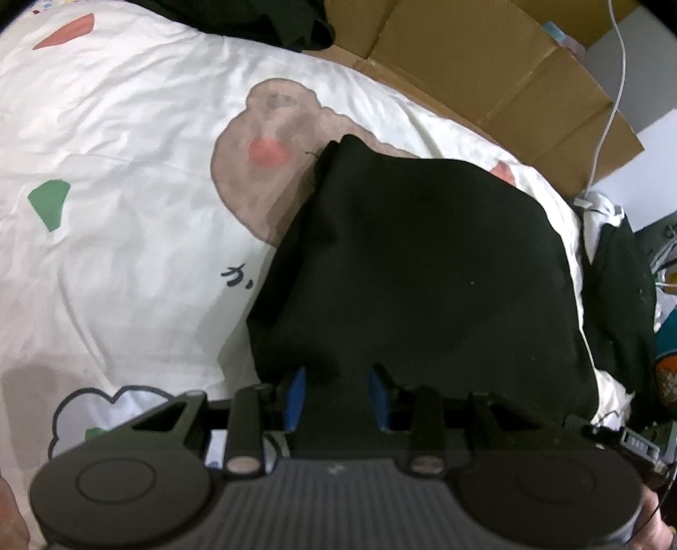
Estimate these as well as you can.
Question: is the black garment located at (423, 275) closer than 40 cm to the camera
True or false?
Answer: true

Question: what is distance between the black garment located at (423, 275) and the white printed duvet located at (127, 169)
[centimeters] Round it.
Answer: 25

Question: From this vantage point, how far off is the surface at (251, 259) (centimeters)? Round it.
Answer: 21

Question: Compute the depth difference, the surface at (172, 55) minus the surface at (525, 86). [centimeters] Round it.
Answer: -8

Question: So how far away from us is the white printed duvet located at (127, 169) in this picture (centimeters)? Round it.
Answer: 19

